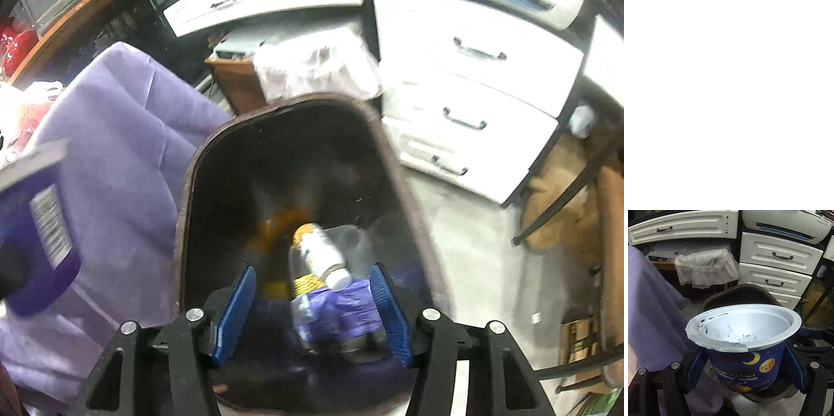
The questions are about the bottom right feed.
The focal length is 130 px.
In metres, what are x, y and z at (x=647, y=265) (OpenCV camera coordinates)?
(-0.172, -0.092, 0.202)

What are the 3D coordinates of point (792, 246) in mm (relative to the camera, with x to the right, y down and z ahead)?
(287, -322, 494)

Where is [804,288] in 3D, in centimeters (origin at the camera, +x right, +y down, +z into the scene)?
(44.9, -15.2, 67.3)

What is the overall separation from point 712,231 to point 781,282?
1.548ft

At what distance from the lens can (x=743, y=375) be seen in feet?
0.264

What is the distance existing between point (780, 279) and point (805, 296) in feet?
1.003

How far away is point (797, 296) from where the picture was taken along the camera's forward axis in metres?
0.743

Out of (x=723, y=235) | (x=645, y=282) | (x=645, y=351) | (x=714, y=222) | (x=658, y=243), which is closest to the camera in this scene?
(x=645, y=351)

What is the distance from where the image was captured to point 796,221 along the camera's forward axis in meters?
0.361

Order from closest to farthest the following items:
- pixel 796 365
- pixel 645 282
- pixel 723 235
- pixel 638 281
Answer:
pixel 796 365 < pixel 638 281 < pixel 645 282 < pixel 723 235

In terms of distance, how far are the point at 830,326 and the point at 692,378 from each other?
1196 millimetres

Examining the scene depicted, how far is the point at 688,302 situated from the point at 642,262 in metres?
0.857

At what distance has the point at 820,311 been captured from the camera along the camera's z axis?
2.467 feet

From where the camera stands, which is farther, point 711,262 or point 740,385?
point 711,262

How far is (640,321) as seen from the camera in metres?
0.114

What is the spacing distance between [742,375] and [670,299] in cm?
26.6

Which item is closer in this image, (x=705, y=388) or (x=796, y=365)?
(x=796, y=365)

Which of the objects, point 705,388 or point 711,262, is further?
point 711,262

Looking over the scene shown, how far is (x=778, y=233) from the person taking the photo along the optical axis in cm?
45.7

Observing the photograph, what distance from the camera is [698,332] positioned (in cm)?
8.9

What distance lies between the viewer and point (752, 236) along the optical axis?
502mm

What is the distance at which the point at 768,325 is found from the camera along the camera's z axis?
117mm

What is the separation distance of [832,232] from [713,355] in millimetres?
714
